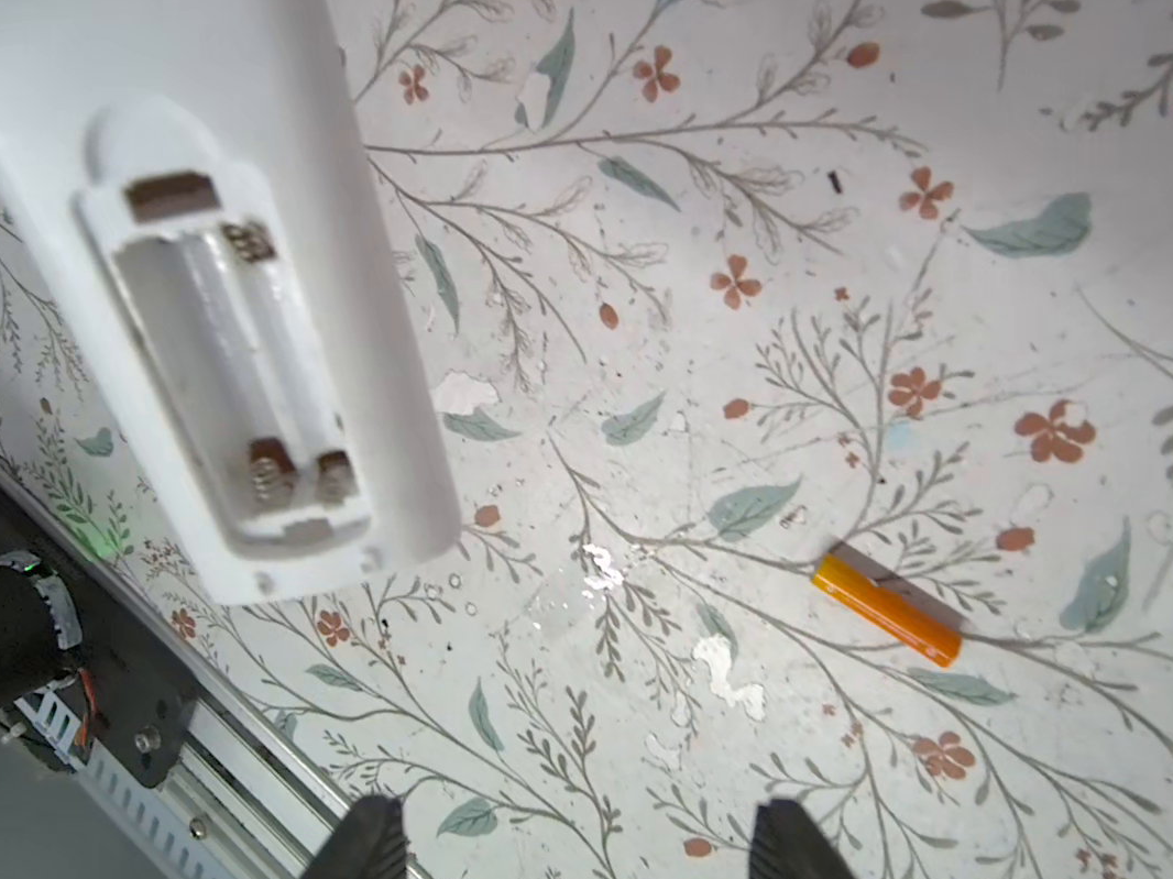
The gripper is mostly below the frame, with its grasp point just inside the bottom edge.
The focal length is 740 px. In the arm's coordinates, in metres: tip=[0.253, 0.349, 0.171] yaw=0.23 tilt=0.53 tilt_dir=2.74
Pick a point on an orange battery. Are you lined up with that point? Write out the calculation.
Orange battery: pixel (839, 578)
Spot straight below the gripper: (779, 517)
Gap right in the picture ≈ 0.019 m
Gap up in the picture ≈ -0.016 m
Picture right, in the arm's axes = (cos(yaw), sin(yaw)) = (cos(0.23), sin(0.23)) = (0.974, 0.228)
Picture up, in the arm's axes = (-sin(yaw), cos(yaw)) = (-0.228, 0.974)
Move = gap right * picture right + gap up * picture up = 0.019 * (0.974, 0.228) + (-0.016) * (-0.228, 0.974) = (0.022, -0.011) m
Goal = tip + move = (0.253, 0.349) + (0.022, -0.011) = (0.275, 0.338) m
Distance to move = sqrt(0.022^2 + (-0.011)^2) = 0.025 m
Lined up (within 0.02 m)? 0.025 >= 0.02, so no
